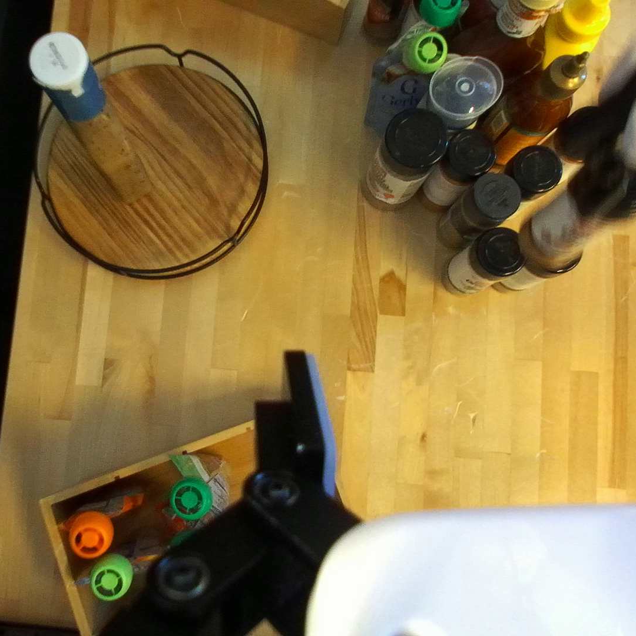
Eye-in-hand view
- In this image, is the black-lidded jar seen at (487, 204) narrower than 6 cm?
- yes
- In three-dimensional space, how far apart are the black-lidded jar seen at (487, 204) and the round tray seen at (158, 237)? No need to be exact.
- 32 cm
- The round tray seen at (158, 237) or the black-lidded jar seen at (487, 204): which one is farther away from the camera?
- the round tray
